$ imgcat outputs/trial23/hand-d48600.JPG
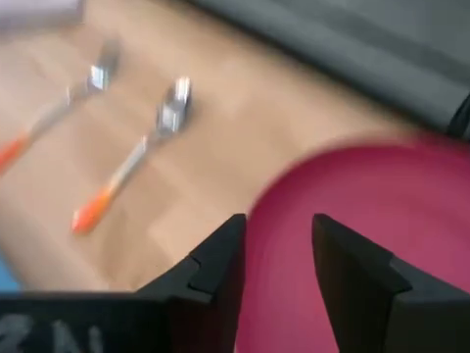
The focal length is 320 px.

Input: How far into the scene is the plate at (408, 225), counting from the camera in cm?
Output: about 25.2cm
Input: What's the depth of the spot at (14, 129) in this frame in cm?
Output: about 35.2cm
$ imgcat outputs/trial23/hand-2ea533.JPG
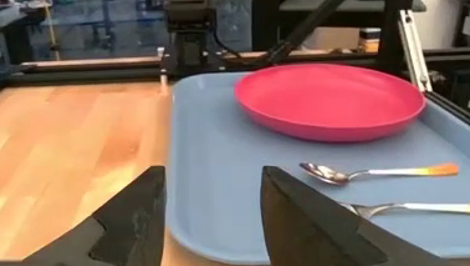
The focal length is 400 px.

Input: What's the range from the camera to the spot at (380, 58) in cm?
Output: about 76.6cm
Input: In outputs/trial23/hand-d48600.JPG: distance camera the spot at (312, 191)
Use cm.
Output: about 26.9cm
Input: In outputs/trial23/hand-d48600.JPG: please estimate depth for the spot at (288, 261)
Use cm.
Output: about 25.1cm
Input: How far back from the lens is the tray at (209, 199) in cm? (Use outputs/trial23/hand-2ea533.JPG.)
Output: about 40.4cm
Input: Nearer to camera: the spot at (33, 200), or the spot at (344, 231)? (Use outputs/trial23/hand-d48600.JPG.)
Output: the spot at (344, 231)
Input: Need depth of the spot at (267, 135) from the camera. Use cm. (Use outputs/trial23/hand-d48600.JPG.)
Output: about 32.5cm
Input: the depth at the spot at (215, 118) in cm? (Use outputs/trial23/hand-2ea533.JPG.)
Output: about 58.1cm
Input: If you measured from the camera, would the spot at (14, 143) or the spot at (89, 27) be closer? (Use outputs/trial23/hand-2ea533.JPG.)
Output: the spot at (14, 143)
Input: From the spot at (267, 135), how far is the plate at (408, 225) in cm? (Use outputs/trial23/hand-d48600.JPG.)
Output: about 15.5cm
